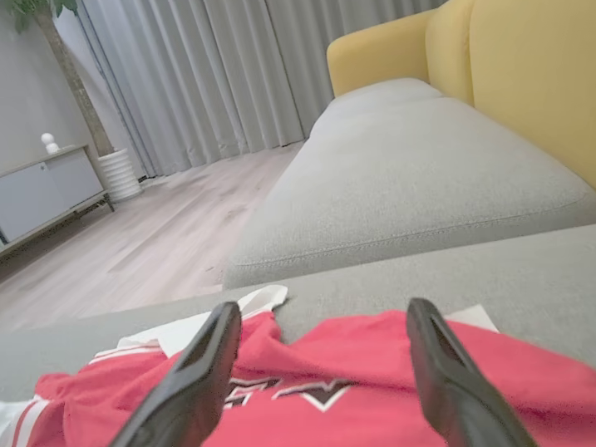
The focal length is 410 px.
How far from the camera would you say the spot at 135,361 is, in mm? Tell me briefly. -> The spot at 135,361 lies at roughly 302 mm from the camera.
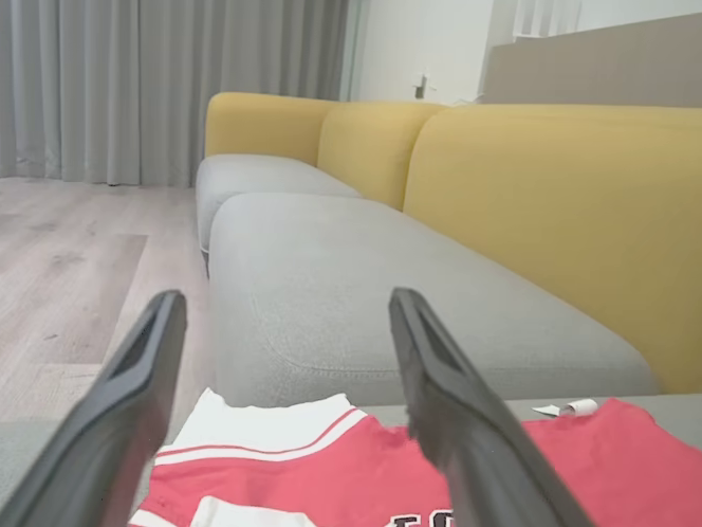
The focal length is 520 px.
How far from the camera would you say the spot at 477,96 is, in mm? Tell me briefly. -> The spot at 477,96 lies at roughly 1899 mm from the camera.
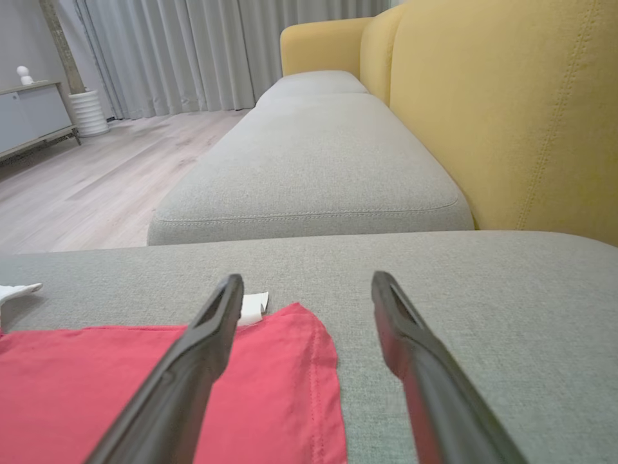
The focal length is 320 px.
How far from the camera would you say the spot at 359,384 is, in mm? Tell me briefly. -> The spot at 359,384 lies at roughly 183 mm from the camera.
